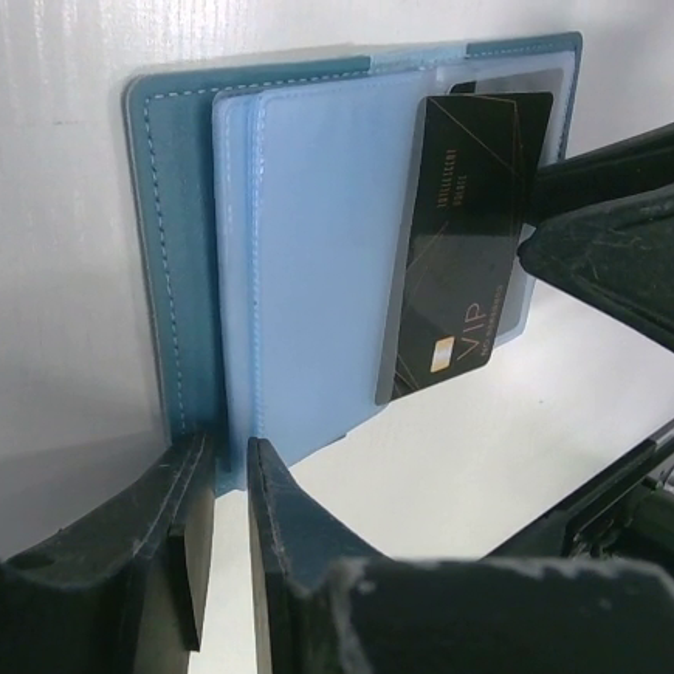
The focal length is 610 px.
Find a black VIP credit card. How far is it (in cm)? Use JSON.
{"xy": [482, 140], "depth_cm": 15.5}
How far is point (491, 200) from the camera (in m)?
0.17
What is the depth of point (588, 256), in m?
0.14
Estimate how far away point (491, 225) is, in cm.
17.2
